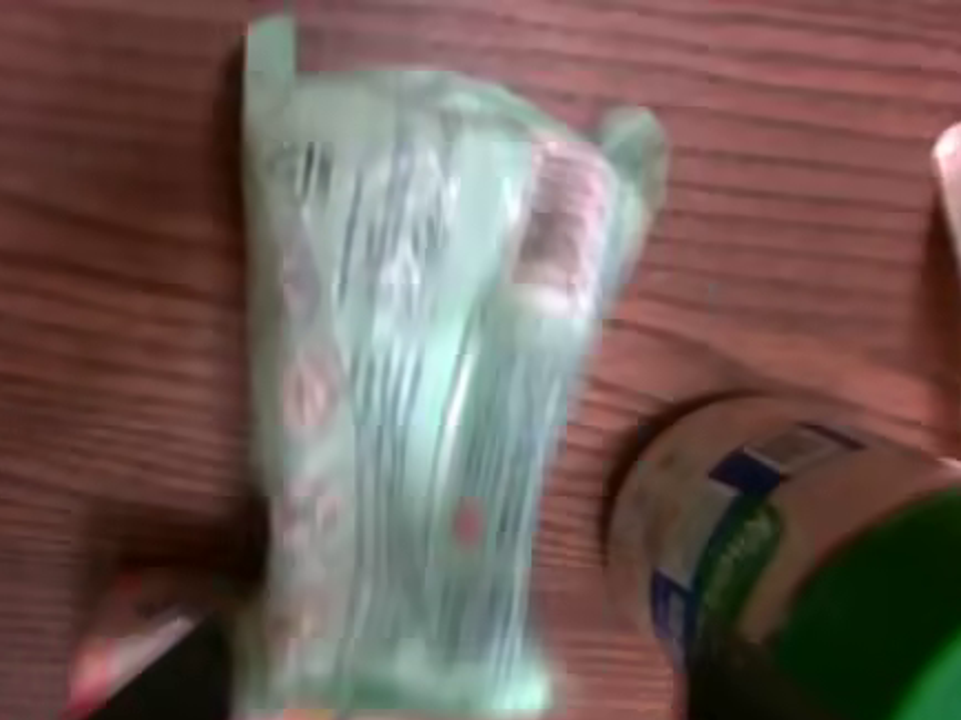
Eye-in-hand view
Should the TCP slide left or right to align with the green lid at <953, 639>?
right
